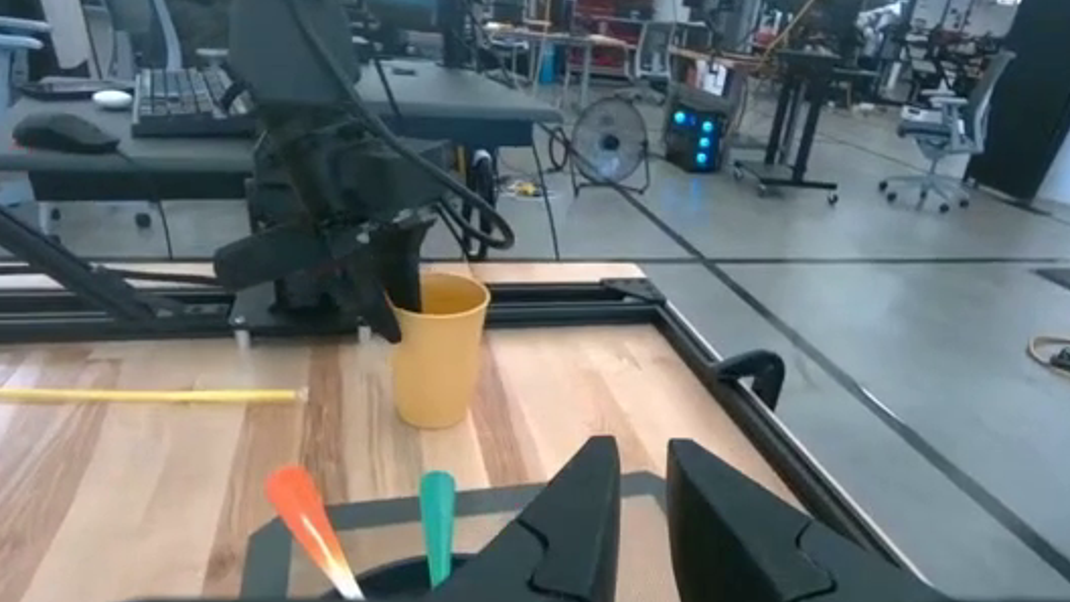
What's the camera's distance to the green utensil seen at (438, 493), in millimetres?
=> 312 millimetres.
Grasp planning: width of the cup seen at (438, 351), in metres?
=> 0.060 metres.
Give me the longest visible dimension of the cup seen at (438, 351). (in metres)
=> 0.121 metres.
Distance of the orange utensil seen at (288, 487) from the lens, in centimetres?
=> 29.4 centimetres.
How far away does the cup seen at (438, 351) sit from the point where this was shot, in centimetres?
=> 48.0 centimetres.
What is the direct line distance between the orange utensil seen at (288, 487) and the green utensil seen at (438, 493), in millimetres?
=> 67 millimetres.
